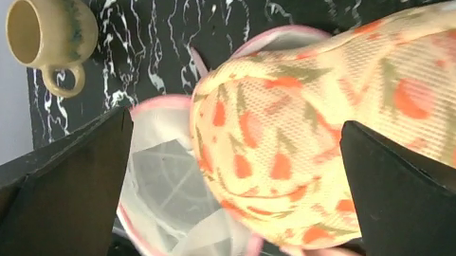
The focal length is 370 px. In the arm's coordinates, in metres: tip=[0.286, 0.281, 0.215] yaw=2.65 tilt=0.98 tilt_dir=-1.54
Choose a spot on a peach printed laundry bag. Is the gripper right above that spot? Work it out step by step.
Peach printed laundry bag: pixel (436, 77)
Spot straight below the gripper: (352, 97)
Error right in the image ≈ 0.053 m
Error up in the image ≈ 0.016 m
Image right, in the arm's axes = (cos(yaw), sin(yaw)) = (cos(2.65), sin(2.65)) = (-0.882, 0.472)
Image up, in the arm's axes = (-sin(yaw), cos(yaw)) = (-0.472, -0.882)
Move = error right × image right + error up × image up = 0.053 × (-0.882, 0.472) + 0.016 × (-0.472, -0.882) = (-0.054, 0.011) m
Target = tip + move = (0.286, 0.281) + (-0.054, 0.011) = (0.232, 0.292) m
Distance to move = √((-0.054)² + 0.011²) = 0.055 m
Lined up (within 0.02 m)? 0.055 ≥ 0.02, so no
